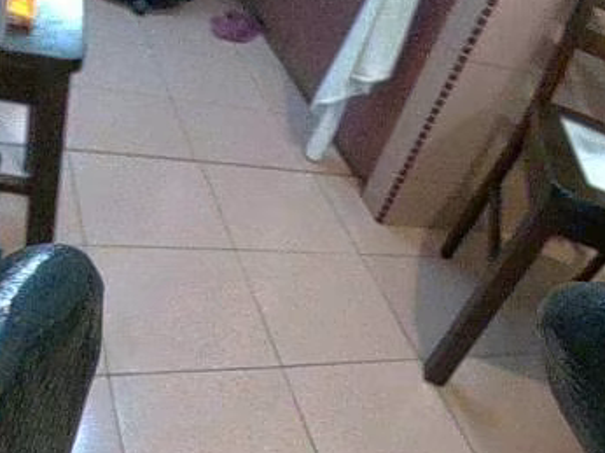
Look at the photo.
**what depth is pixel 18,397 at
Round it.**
7 cm

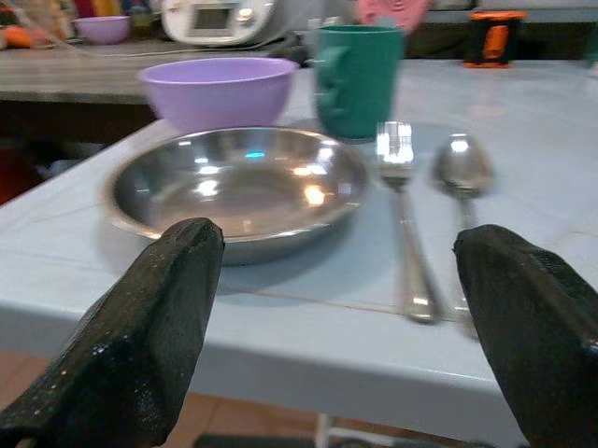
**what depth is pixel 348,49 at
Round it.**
30 cm

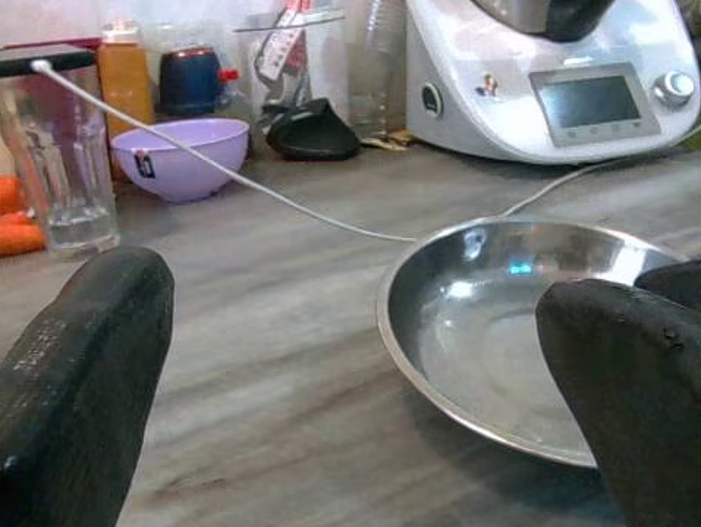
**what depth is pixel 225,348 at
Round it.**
32 cm

